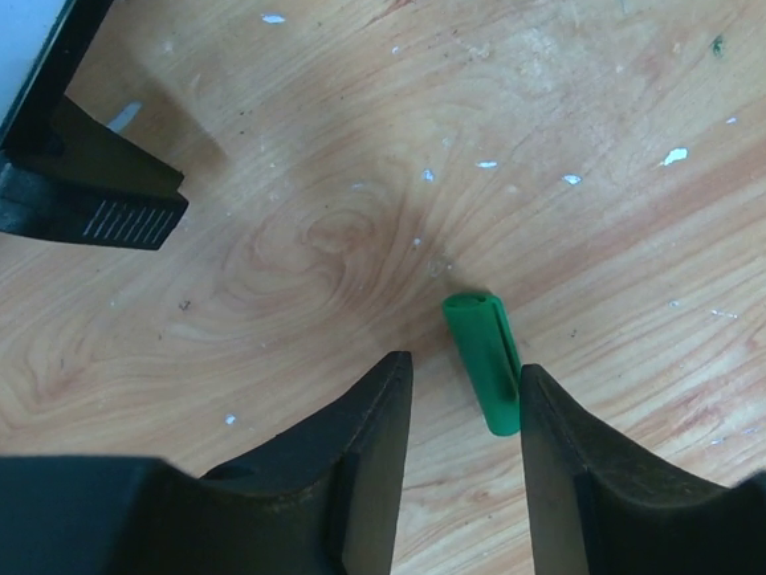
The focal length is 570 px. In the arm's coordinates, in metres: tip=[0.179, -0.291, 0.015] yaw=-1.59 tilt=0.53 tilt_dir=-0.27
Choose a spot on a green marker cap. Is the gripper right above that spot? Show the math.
Green marker cap: pixel (477, 322)
Where the gripper would land: (463, 372)
Error right in the picture ≈ 0.003 m
Error up in the picture ≈ 0.015 m
Picture right, in the arm's axes = (cos(yaw), sin(yaw)) = (cos(-1.59), sin(-1.59)) = (-0.019, -1.000)
Picture up, in the arm's axes = (-sin(yaw), cos(yaw)) = (1.000, -0.019)
Move = error right * picture right + error up * picture up = 0.003 * (-0.019, -1.000) + 0.015 * (1.000, -0.019) = (0.015, -0.003) m
New position = tip + move = (0.179, -0.291) + (0.015, -0.003) = (0.194, -0.294) m
Length of the move = sqrt(0.015^2 + (-0.003)^2) = 0.015 m
Lined up (within 0.02 m)? 0.015 < 0.02, so yes
